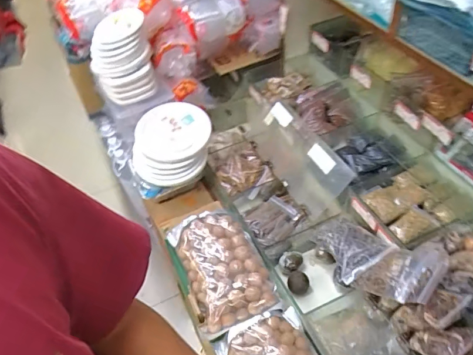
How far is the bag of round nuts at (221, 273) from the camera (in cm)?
98.6
